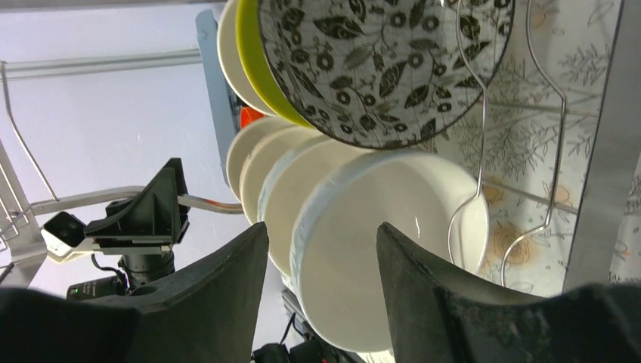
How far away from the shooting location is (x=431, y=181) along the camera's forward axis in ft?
0.603

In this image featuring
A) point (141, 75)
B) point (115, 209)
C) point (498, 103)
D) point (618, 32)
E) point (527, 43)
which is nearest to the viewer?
point (618, 32)

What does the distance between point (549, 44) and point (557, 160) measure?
63 mm

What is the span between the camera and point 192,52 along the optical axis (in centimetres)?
89.7

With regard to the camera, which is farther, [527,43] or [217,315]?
[527,43]

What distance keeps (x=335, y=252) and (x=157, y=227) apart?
301mm

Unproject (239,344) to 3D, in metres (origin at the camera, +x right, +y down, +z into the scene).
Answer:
(-0.025, 0.048, 0.098)

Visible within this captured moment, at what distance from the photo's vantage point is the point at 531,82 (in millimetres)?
185

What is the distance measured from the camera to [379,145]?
0.562 feet

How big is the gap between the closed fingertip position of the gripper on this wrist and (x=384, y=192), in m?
0.045

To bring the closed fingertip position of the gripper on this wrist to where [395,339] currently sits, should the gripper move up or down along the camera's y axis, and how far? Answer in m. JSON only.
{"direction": "down", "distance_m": 0.033}

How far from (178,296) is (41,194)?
3.143 ft

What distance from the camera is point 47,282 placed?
30.48 inches

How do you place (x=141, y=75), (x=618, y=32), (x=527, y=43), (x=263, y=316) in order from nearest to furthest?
(x=618, y=32) < (x=527, y=43) < (x=141, y=75) < (x=263, y=316)

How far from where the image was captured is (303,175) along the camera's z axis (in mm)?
221

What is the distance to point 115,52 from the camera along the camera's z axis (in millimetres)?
818

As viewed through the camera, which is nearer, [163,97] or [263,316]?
[163,97]

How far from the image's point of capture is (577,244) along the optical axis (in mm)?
183

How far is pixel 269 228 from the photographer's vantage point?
0.225 metres

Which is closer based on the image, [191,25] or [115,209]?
[115,209]

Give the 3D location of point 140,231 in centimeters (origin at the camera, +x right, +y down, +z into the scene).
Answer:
(-22.0, 5.5, 39.2)

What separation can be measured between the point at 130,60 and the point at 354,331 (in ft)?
3.062

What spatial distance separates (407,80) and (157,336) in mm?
184

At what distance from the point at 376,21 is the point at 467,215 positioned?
126mm

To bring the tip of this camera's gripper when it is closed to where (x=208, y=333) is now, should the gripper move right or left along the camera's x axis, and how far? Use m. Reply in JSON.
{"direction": "left", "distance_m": 0.025}

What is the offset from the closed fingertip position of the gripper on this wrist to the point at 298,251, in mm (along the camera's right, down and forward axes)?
(-12, 16, 18)

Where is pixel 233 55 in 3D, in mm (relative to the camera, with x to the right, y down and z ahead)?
(-69, -100, 252)
